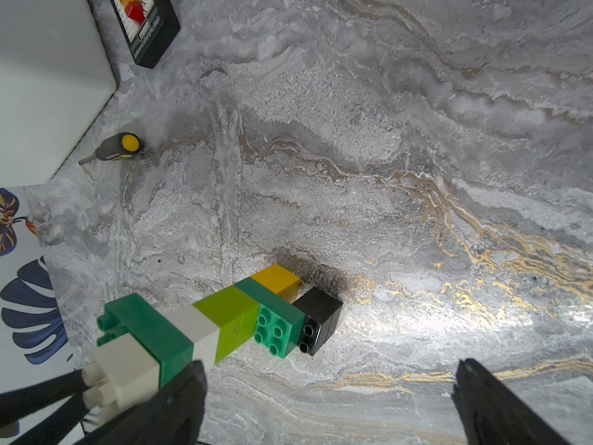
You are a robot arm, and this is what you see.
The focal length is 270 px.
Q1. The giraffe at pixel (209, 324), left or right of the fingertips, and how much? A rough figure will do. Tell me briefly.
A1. Something like 9 cm to the left.

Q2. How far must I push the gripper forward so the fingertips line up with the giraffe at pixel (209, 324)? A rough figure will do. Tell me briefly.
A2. Something like 8 cm.

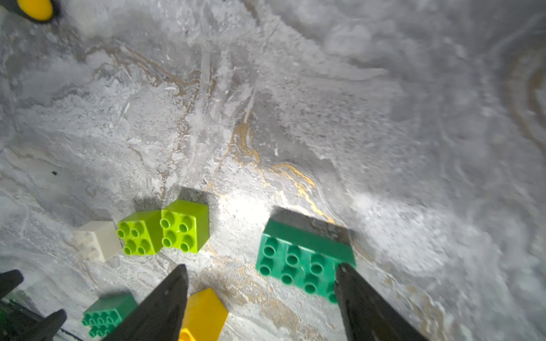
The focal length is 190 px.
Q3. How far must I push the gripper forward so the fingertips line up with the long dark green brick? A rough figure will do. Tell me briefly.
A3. Something like 3 cm.

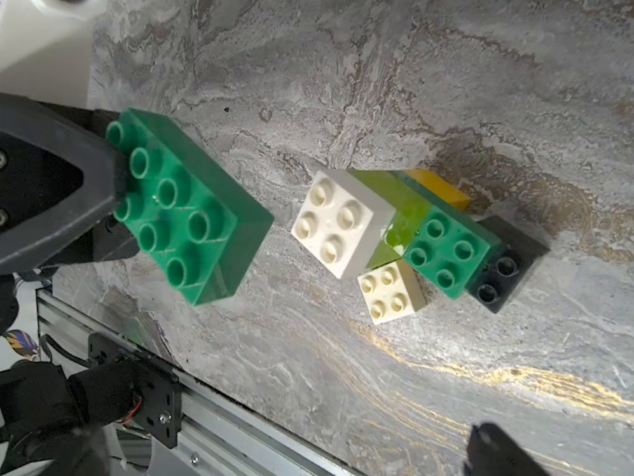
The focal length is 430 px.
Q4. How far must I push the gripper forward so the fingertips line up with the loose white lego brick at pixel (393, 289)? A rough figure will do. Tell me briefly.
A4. Something like 16 cm.

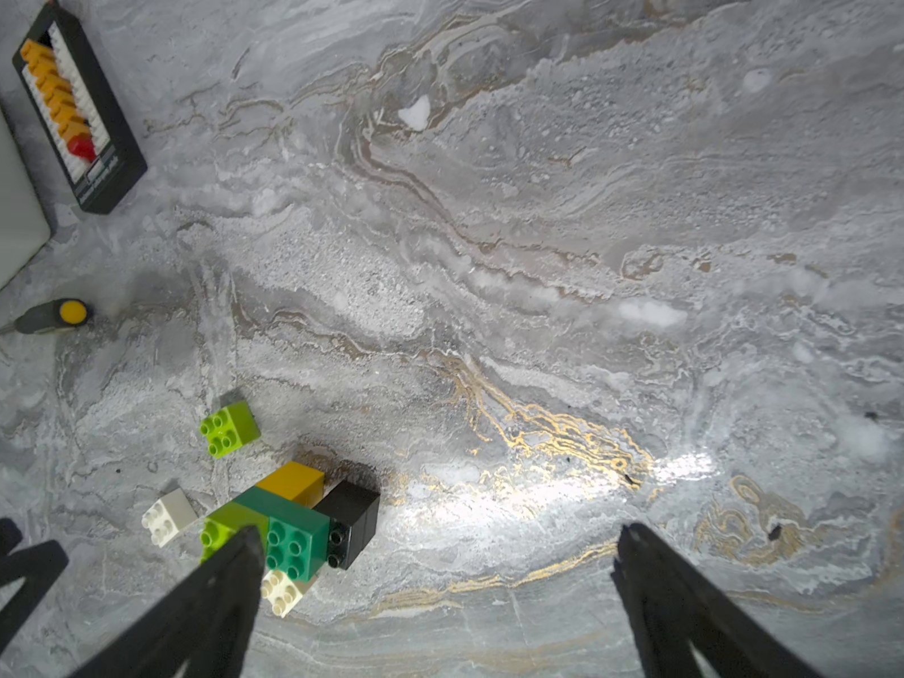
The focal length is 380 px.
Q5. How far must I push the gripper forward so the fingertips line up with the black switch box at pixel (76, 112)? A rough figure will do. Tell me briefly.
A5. Something like 29 cm.

